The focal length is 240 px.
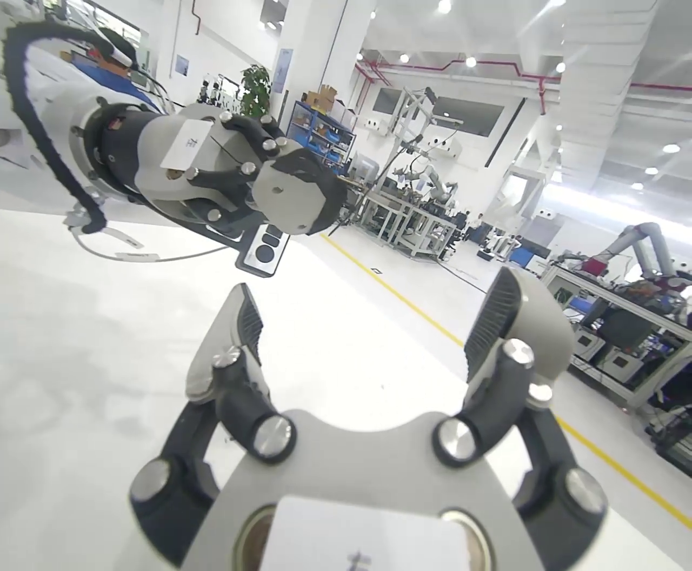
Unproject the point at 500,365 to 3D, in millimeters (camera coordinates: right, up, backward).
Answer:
(38, -27, -67)

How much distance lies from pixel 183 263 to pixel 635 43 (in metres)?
5.894

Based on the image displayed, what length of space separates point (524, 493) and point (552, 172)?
24.771ft

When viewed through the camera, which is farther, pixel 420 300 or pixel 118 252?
pixel 420 300

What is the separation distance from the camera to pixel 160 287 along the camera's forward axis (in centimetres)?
36.5

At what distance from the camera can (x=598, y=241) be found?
5205 mm

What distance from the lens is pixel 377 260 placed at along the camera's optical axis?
3243 millimetres

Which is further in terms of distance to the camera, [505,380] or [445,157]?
[445,157]

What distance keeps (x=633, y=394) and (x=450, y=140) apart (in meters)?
5.644

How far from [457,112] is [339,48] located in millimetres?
3063

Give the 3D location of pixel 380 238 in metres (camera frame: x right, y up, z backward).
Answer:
(0.225, 0.482, -4.107)

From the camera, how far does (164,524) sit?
0.163 ft

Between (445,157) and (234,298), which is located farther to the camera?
(445,157)

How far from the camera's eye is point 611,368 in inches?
93.78

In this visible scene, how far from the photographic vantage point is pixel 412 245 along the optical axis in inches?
165.29

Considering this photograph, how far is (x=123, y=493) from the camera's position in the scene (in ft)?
0.579

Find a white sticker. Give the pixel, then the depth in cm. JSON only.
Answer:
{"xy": [187, 142], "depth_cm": 14.9}

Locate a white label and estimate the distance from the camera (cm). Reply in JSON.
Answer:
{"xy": [368, 535], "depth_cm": 4.4}

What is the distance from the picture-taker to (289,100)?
4.456 meters
